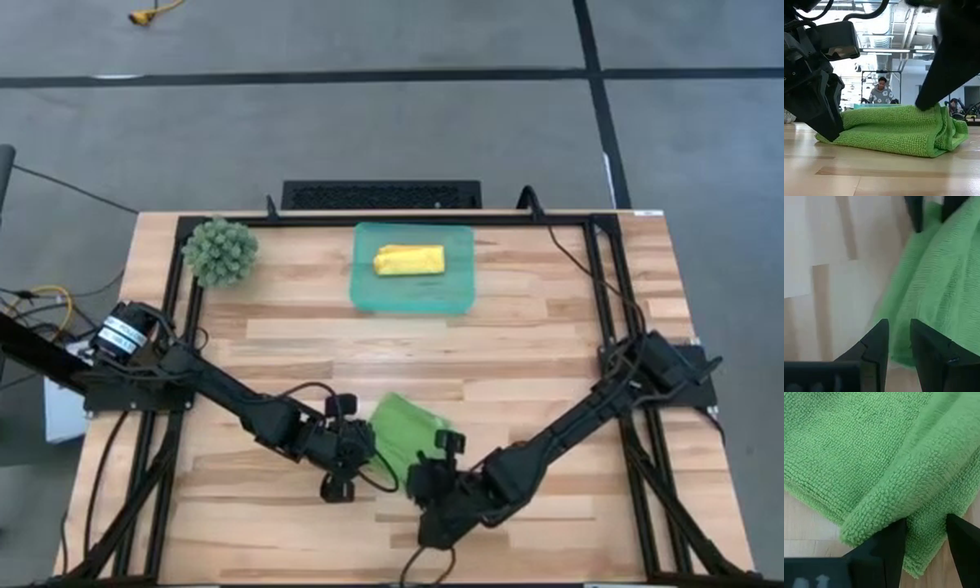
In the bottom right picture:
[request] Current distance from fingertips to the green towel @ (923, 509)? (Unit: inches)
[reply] 0.3 inches
